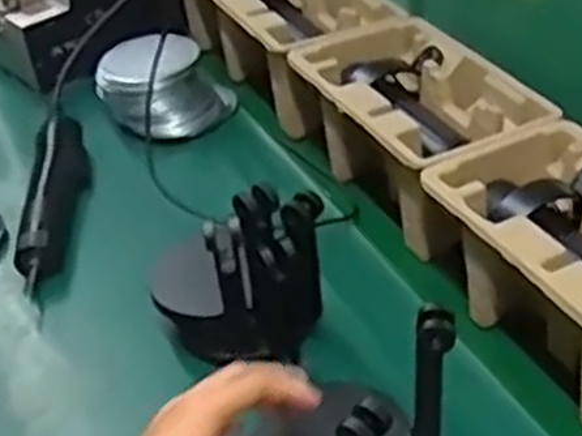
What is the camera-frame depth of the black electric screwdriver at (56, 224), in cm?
81.3
